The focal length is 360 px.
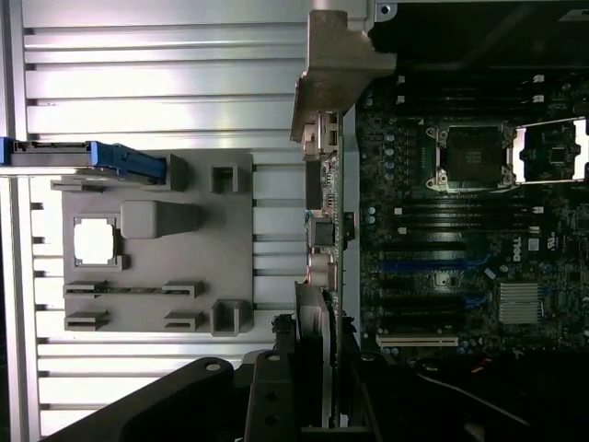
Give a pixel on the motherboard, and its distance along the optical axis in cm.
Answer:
(461, 239), 39.1 cm

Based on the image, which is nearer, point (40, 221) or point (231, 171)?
point (231, 171)

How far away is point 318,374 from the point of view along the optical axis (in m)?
0.124

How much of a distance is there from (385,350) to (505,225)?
18.8 centimetres

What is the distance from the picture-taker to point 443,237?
1.282 feet

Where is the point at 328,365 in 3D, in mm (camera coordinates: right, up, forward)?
(12, -47, 122)

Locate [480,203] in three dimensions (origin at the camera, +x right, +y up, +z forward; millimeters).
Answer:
(202, 23, 389)

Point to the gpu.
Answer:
(330, 184)

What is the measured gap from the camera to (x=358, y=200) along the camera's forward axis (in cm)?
24.4

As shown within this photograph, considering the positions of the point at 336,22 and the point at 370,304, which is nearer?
the point at 336,22

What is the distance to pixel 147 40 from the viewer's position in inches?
16.06

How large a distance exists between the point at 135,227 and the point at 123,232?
0.033 feet

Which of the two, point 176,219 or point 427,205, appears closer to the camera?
point 176,219

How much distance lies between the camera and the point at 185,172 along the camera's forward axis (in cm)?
40.6

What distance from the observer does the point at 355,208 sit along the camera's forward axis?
246 mm

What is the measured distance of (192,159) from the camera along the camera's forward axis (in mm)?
409

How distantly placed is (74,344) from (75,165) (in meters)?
0.271

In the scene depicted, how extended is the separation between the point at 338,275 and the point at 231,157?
0.303 meters

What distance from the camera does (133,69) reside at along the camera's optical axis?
410 millimetres
